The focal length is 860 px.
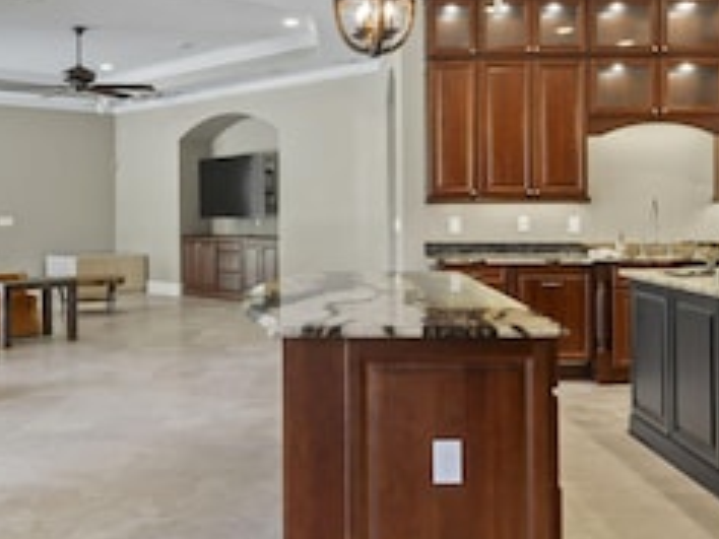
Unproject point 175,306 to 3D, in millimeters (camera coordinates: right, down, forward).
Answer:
(-2371, 427, 10991)

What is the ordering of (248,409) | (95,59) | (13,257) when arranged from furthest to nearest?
(13,257) → (95,59) → (248,409)

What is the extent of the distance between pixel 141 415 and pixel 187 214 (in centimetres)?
726

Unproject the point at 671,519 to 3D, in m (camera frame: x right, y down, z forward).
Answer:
(1.22, 0.97, 3.58)

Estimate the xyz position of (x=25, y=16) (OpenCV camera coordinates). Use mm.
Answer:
(-3024, -2299, 7499)

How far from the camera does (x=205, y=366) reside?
267 inches

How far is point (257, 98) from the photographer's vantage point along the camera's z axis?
1091cm

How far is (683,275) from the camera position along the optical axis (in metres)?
4.45

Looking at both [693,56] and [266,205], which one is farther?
[266,205]

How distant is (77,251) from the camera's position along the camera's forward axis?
12378 mm

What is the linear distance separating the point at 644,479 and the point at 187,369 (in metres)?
3.68

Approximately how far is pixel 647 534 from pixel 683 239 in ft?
12.2

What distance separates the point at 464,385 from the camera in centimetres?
262

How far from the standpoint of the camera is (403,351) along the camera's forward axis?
103 inches

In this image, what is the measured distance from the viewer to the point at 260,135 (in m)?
12.0

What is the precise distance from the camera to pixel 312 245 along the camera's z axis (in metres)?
10.6

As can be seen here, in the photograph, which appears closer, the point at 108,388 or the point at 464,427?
the point at 464,427

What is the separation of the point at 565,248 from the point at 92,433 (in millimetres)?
3573

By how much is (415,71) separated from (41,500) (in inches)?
158

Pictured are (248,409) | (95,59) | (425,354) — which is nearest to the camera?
(425,354)

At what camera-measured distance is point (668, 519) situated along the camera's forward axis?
3579 millimetres

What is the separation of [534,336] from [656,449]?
225 centimetres

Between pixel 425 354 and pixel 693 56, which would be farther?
pixel 693 56
